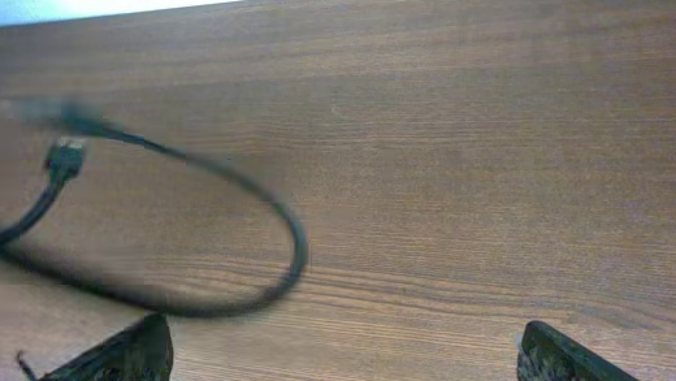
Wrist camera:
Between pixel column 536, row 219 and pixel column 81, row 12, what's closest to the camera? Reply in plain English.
Weighing pixel column 536, row 219 against pixel column 81, row 12 for camera distance, the nearer is pixel column 536, row 219.
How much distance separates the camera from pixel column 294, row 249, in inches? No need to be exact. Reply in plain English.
The distance from the camera to pixel column 294, row 249 comes out to 17 in.
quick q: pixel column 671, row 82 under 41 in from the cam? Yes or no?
Yes
